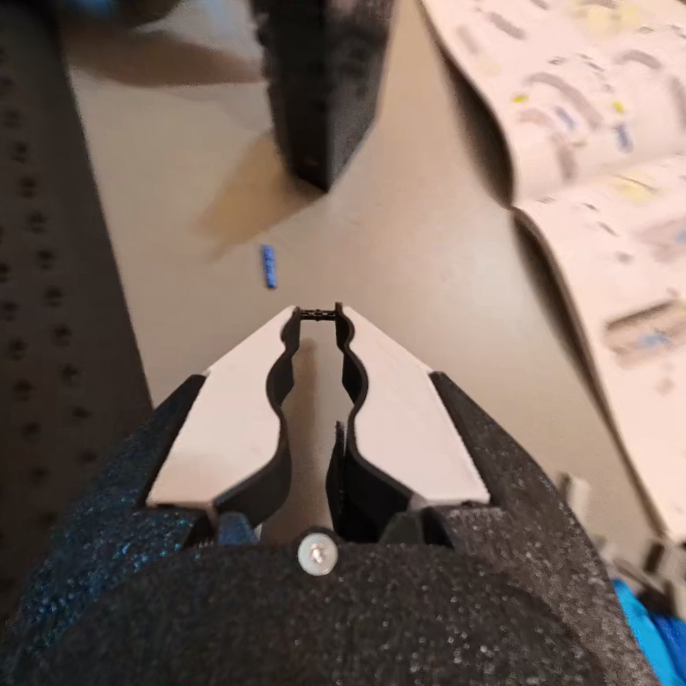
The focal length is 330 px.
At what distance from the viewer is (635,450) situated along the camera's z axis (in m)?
0.18

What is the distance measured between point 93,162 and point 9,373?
13.1 cm

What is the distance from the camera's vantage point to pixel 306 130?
153mm

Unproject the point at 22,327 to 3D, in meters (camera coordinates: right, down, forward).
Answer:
(-0.165, -0.008, 0.158)

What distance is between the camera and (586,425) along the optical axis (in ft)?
0.60

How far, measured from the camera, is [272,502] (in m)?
0.07

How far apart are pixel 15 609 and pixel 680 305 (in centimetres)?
35.2

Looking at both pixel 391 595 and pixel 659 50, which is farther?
pixel 659 50

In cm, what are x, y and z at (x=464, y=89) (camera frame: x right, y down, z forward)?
(7.2, -15.5, 20.7)

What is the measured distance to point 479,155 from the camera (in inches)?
7.96

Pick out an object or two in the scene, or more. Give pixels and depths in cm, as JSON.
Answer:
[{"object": "loose blue pin", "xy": [268, 266], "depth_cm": 18.3}, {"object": "dark assembly", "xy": [320, 75], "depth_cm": 12.1}, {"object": "small black pin", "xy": [317, 316], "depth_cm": 16.2}]

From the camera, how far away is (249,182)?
0.638 ft

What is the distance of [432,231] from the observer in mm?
195

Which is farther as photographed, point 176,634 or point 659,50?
point 659,50

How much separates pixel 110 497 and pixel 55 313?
0.495ft

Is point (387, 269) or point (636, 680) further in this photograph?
point (387, 269)

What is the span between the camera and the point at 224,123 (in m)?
0.20
